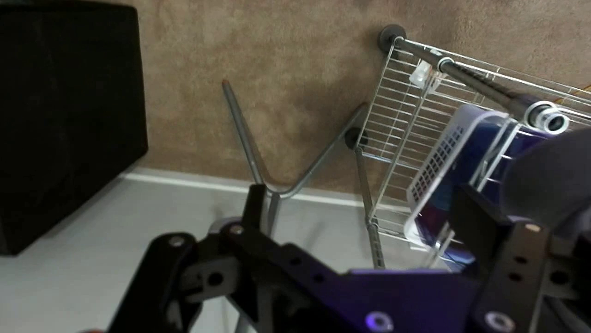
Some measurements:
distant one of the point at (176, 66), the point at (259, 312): point at (176, 66)
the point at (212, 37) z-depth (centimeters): 131
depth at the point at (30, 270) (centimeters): 98
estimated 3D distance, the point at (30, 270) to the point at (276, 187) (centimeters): 91
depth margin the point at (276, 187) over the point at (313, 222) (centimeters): 21
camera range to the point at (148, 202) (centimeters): 135
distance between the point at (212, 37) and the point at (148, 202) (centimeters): 70
